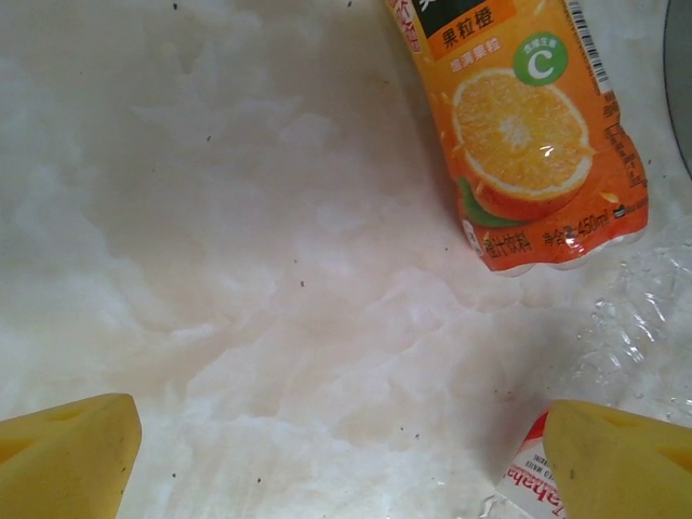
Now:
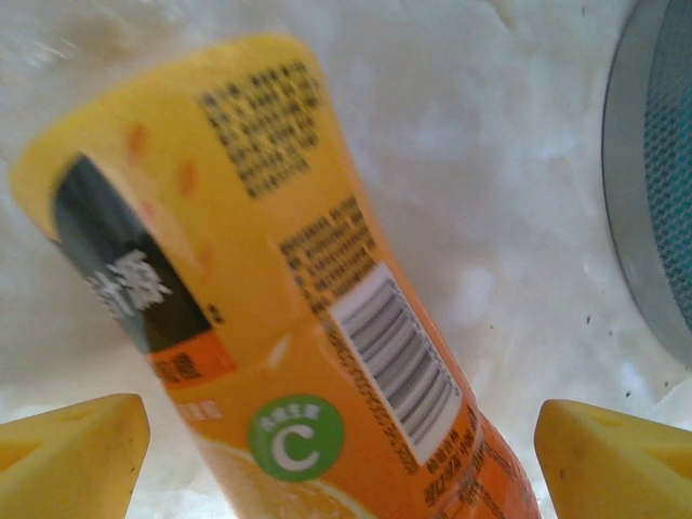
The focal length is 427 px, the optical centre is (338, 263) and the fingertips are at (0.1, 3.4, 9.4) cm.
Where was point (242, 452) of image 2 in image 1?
[507, 70]
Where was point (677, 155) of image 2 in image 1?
out of view
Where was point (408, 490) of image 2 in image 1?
[596, 102]
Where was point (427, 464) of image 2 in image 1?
[604, 95]
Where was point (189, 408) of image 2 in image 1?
[476, 50]
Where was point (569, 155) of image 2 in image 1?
[641, 41]
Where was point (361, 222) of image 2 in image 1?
out of view
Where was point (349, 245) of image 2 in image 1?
out of view
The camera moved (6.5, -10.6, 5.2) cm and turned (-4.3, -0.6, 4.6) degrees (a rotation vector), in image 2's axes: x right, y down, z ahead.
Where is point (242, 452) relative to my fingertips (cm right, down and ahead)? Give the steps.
Same point in image 1: (507, 70)
Lens distortion: small
Without the rotation = (507, 70) rotated by (4.3, 0.6, -4.6) degrees = (501, 15)
Disparity in y = 15 - 452 = -437 px
Pixels from centre = 15 - 263 = -248 px
Depth = (focal length * move down - pixels from centre * move ahead) / disparity = (427 * (-10.6) - (-248) * 5.2) / (-437) = (-4526.2 - (-1289.6)) / (-437) = -3236.6 / (-437) = 7.4 cm
Right of the camera = (x - centre x) * depth / focal length = (242 - 338) * 7.4 / 427 = -1.7 cm
Down from the camera = (y - centre y) * depth / focal length = (452 - 263) * 7.4 / 427 = 3.3 cm
Offset = (right, down, depth) - fingertips = (-1.7, 3.3, 7.4) - (0.1, 3.4, 9.4) = (-1.8, -0.1, -2.0) cm
If I closed now, would that point be between the fingertips? yes
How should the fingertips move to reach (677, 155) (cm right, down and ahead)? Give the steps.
Same point in image 1: out of view, so can't triangulate
Estimated depth ~ 14.0 cm
Right of the camera ~ 11.3 cm
Down from the camera ~ -3.6 cm
Offset = (right, down, depth) - fingertips = (11.3, -3.6, 14.0) - (0.1, 3.4, 9.4) = (11.2, -7.0, 4.6) cm
If I closed now, would that point be between the fingertips? no
